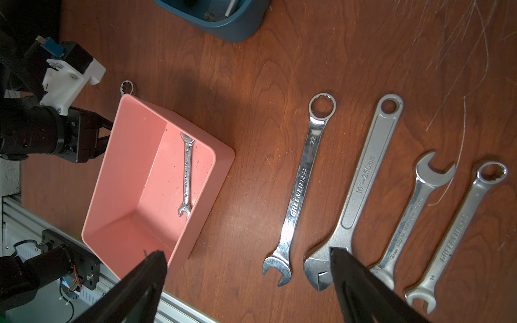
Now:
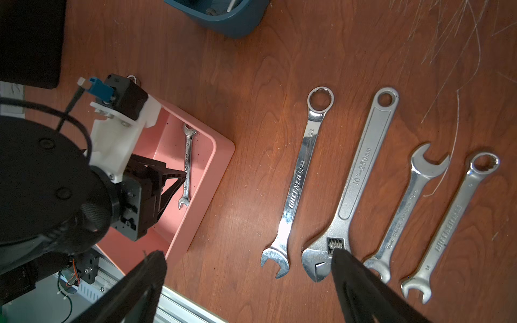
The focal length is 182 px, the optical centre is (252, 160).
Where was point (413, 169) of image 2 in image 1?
[417, 178]
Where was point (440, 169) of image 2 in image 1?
[445, 178]
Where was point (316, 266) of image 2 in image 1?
[318, 275]
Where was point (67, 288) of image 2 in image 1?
[69, 294]
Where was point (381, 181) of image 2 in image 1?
[385, 189]
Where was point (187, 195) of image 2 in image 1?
[187, 202]
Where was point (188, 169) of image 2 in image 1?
[188, 176]
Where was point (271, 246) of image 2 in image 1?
[273, 254]
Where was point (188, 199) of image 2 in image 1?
[189, 207]
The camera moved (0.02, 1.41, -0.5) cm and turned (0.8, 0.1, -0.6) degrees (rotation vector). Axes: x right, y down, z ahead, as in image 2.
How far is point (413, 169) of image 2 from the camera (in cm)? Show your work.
Match in image 1: (417, 178)
Lens distortion: small
Without the rotation = (417, 178) rotated by (-0.8, -0.1, 0.6) degrees = (416, 182)
Disparity in y = 182 − 169 = 13 px
Pixels from centre = 182 − 160 = 22 px
Depth = (focal length × move down − pixels from centre × move ahead) / disparity = (182 × 1.41 − 22 × (-0.5)) / 13 = (256.62 − (-11)) / 13 = 267.62 / 13 = 20.6 cm
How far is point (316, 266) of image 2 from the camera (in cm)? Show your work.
Match in image 1: (318, 275)
Lens distortion: small, but non-square pixels can throw off triangulation
Depth by eye ≈ 24.6 cm
